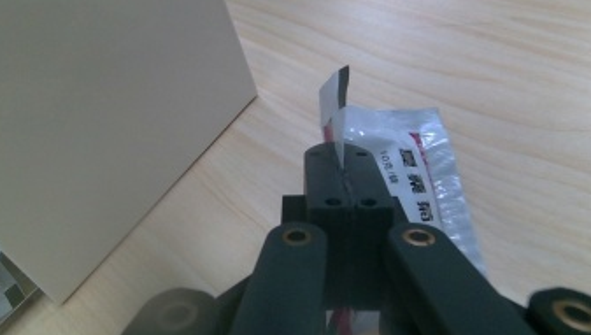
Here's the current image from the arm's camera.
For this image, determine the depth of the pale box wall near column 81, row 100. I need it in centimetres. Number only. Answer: 12.1
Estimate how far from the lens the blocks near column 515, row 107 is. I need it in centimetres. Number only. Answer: Not found
